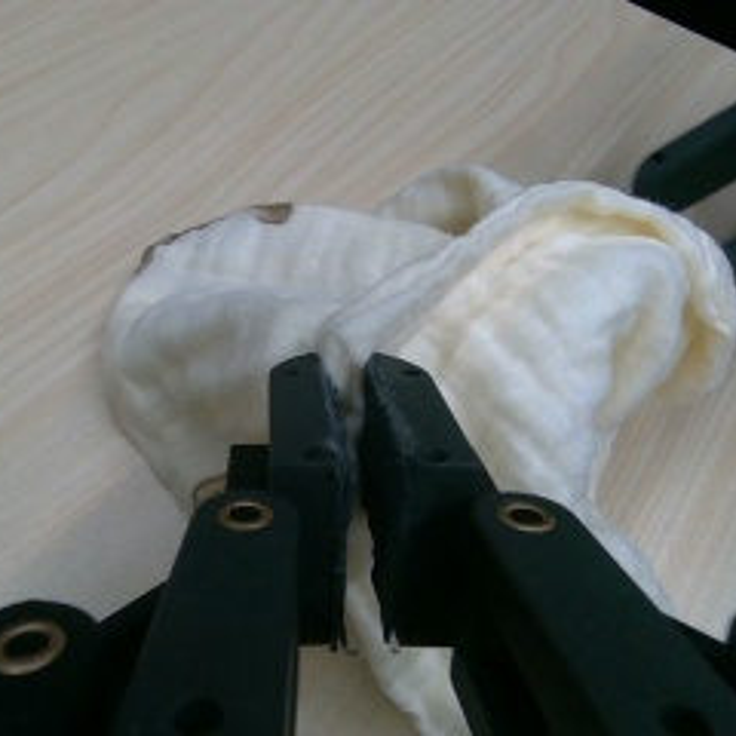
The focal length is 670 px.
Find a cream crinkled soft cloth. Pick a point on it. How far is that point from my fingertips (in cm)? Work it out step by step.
Where the fingertips would meet: pixel (342, 412), depth ≈ 11.4 cm
Cream crinkled soft cloth: pixel (550, 292), depth ≈ 12.4 cm
Ahead = object depth - fingertip depth = 12.4 - 11.4 = 1.0 cm
Right of the fingertips ≈ 4.0 cm
Down from the fingertips ≈ -2.2 cm
Distance = sqrt(ahead^2 + right^2 + down^2) = sqrt(1.0^2 + 4.0^2 + (-2.2)^2) = 4.7 cm
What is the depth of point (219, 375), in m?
0.153
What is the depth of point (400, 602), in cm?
7.9
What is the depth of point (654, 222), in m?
0.142
